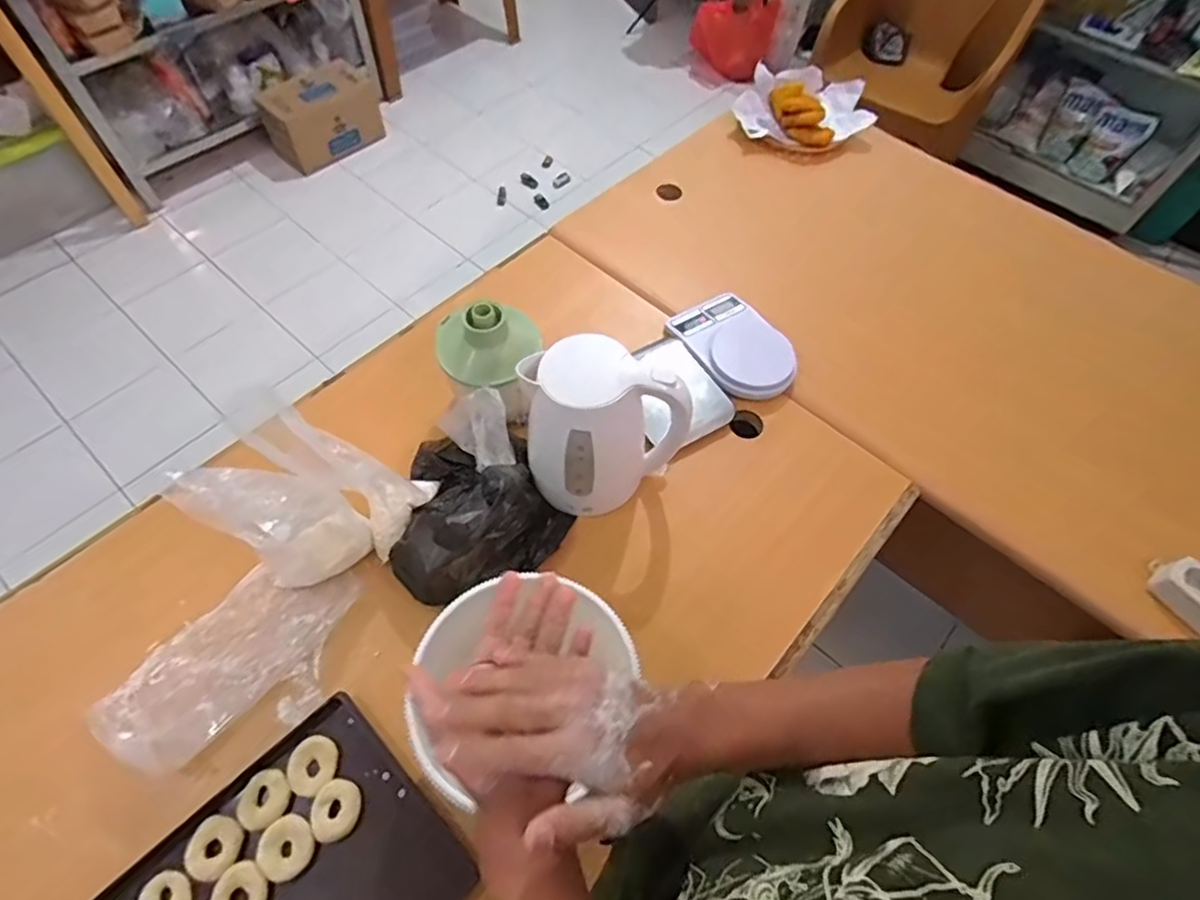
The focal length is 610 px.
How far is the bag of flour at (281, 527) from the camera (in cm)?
65.4
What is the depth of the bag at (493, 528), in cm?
77.2
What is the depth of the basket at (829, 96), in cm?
125.4
